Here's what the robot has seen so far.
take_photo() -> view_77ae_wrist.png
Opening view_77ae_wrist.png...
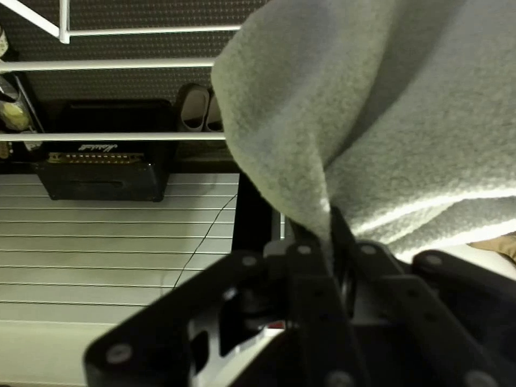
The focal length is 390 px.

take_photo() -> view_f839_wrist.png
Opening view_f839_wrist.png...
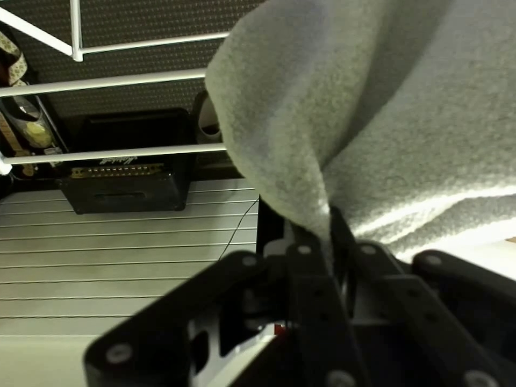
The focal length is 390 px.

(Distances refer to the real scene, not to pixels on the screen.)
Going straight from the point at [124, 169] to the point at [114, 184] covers 7.1 centimetres.
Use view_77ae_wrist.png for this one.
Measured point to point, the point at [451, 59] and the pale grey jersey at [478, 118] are 2.3 centimetres apart.
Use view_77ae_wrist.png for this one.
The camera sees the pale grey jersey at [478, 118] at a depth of 13.5 centimetres.
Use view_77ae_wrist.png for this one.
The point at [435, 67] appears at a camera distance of 14.2 centimetres.
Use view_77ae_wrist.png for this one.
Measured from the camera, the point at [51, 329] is 131.9 centimetres away.
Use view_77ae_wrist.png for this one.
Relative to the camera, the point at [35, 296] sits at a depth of 137.6 centimetres.
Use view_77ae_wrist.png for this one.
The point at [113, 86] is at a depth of 162.5 centimetres.
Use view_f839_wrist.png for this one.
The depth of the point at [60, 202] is 176.2 centimetres.
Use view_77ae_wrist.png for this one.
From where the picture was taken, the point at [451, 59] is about 14.0 centimetres away.
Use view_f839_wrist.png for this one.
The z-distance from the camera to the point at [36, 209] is 175.8 centimetres.
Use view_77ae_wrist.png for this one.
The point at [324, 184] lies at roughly 14.4 centimetres from the camera.
